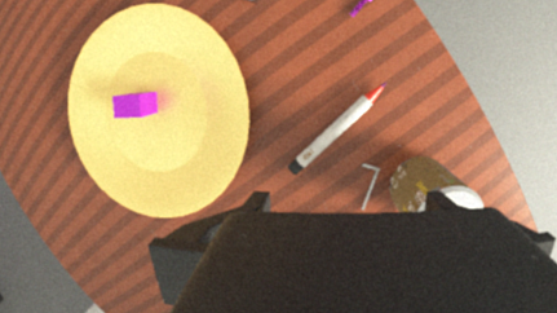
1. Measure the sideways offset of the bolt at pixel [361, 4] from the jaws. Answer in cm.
It's 3.1 centimeters to the right.
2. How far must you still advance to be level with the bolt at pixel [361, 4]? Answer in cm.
Roughly 22.2 centimeters ahead of the tips.
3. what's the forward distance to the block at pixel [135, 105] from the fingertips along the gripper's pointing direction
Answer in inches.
Estimated 7.1 inches.
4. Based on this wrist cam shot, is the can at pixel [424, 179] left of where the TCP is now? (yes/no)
no
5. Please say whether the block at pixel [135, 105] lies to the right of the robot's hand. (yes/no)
no
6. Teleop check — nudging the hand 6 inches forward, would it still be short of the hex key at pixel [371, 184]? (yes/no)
yes
